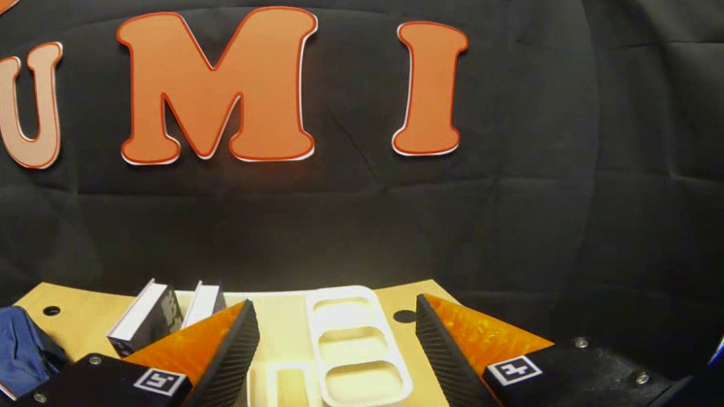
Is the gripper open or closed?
The gripper is open, with its two fingers apart.
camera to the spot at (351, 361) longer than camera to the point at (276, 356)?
nope
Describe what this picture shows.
A two-fingered gripper points towards a pale table holding two dark box-like or book-like items, a white divided tray and some blue fabric, with large letters on a dark cloth behind.
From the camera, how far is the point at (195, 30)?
0.397m
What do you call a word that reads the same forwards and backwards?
A palindrome
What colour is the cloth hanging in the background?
The cloth in the background is black.
